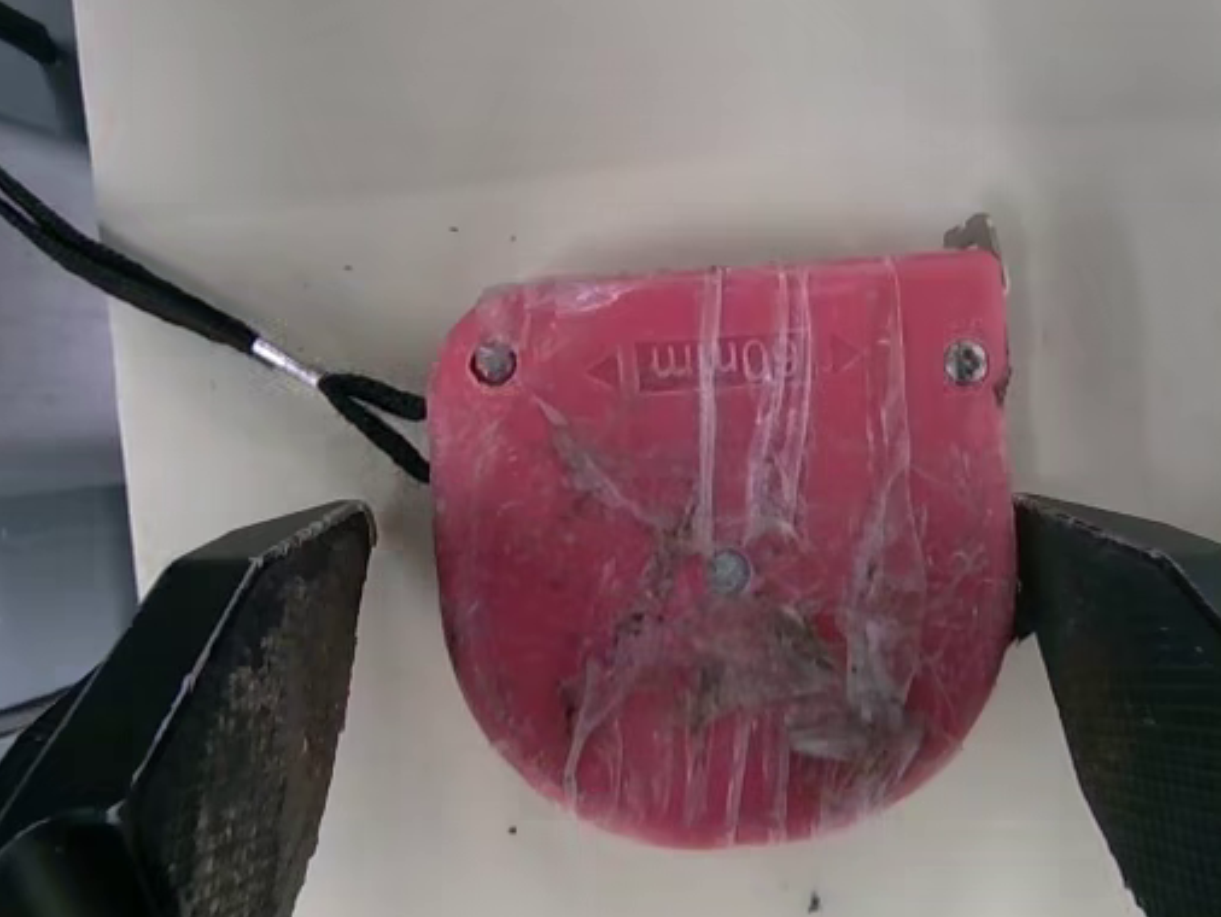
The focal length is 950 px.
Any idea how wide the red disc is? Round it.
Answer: about 5 centimeters
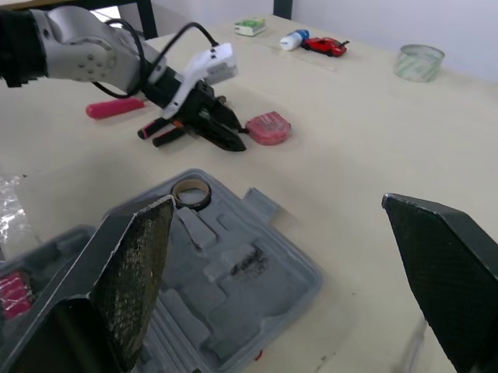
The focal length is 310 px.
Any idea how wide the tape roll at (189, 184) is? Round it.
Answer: about 4 centimeters
